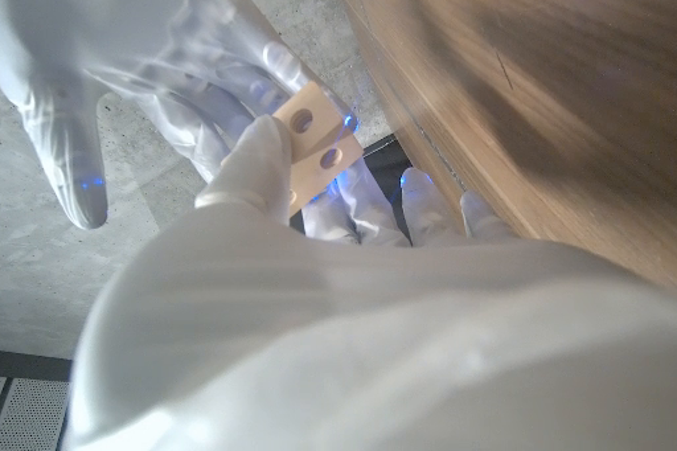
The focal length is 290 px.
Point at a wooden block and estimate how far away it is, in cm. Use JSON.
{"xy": [315, 171], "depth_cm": 14.5}
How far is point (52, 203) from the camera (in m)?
0.72
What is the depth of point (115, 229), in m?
0.83
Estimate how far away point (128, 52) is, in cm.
16.7
